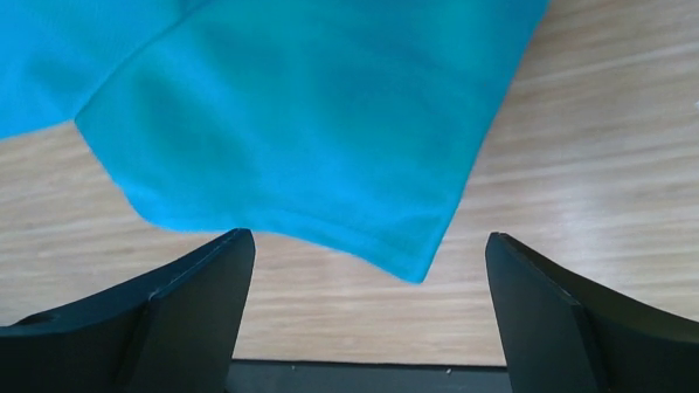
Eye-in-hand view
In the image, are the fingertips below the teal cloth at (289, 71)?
yes
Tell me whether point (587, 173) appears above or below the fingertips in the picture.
above
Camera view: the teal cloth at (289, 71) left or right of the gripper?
left
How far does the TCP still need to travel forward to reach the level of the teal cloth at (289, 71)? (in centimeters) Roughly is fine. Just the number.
5
